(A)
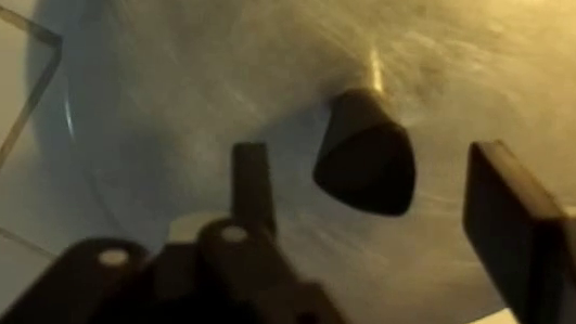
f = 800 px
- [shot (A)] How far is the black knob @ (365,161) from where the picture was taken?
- 17.2 centimeters
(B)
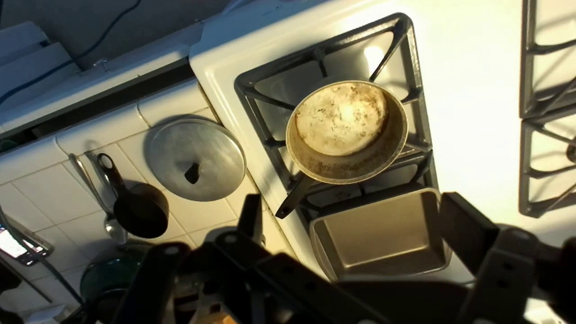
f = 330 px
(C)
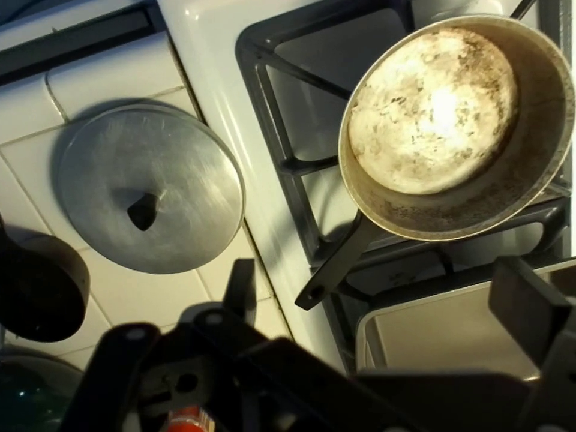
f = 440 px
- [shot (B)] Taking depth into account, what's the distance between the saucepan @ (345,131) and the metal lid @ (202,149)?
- 22.5 centimeters
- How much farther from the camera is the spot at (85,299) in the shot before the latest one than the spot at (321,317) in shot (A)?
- 51.2 centimeters
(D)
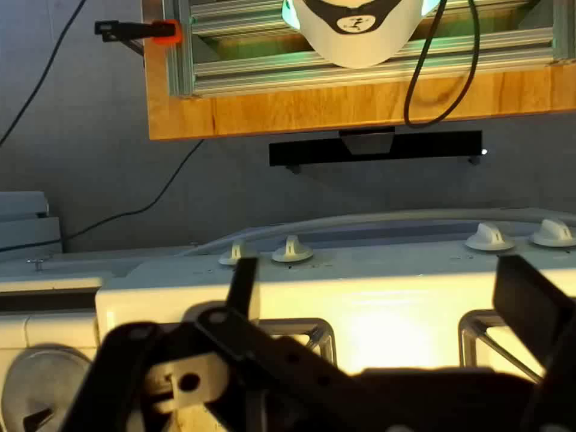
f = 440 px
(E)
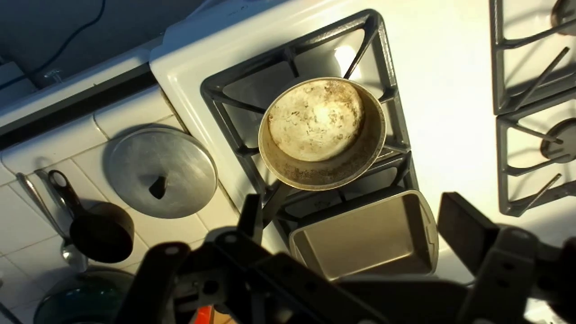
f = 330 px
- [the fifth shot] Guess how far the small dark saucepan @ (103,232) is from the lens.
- 52.2 centimeters
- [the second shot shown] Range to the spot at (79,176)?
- 57.7 centimeters
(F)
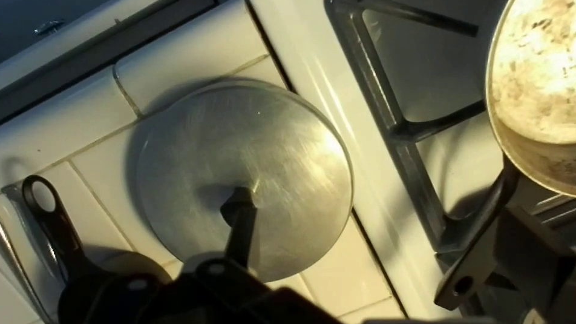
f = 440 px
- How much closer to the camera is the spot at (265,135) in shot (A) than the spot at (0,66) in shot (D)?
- 151.1 centimeters
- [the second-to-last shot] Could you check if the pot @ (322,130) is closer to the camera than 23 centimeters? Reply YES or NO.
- NO
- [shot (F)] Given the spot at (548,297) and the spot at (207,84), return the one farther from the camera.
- the spot at (207,84)
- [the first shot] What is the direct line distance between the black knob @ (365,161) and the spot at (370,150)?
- 0.3 centimeters
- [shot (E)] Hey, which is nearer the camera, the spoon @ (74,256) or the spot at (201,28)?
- the spot at (201,28)
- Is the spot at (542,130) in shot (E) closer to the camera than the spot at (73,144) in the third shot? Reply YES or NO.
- NO
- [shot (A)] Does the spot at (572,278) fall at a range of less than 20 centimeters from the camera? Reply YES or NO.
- YES
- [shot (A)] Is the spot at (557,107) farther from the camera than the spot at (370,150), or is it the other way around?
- the spot at (557,107)
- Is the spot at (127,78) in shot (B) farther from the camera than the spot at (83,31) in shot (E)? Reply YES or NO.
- NO
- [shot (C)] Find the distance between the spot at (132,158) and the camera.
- 36.0 centimeters
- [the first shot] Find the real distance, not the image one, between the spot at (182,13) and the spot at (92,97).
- 3.7 centimeters
